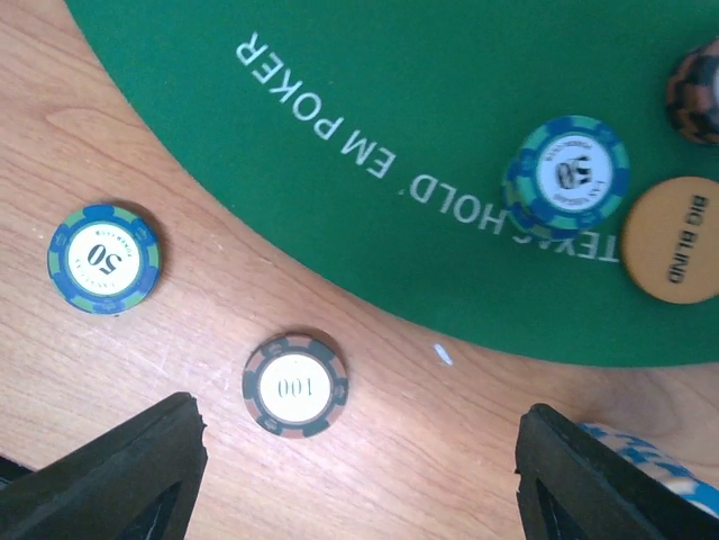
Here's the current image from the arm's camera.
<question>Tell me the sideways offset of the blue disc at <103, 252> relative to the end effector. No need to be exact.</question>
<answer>Best guess: 10 centimeters to the left.</answer>
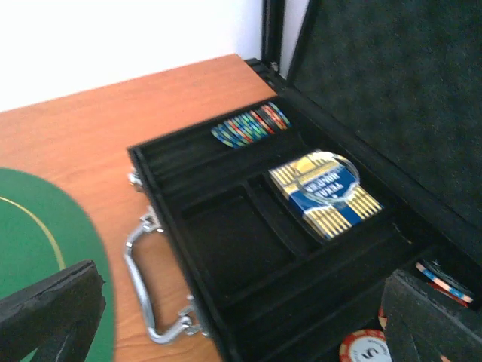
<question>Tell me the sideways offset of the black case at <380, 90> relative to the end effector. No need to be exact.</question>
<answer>Best guess: 13 centimeters to the right.</answer>
